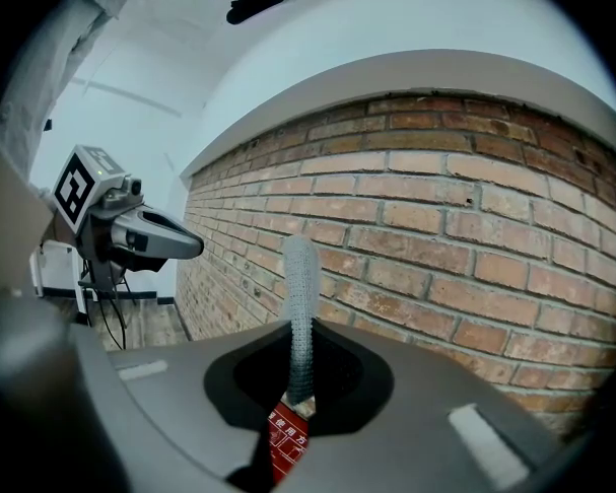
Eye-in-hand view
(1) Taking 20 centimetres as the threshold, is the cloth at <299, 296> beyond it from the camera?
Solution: No.
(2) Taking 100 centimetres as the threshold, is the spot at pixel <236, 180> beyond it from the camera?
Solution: No.
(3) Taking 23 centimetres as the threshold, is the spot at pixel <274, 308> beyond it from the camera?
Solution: Yes.
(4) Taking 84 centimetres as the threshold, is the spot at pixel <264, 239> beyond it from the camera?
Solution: No.
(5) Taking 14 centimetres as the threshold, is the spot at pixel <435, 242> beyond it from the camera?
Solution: Yes.
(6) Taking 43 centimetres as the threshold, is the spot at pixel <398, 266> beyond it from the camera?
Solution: No.
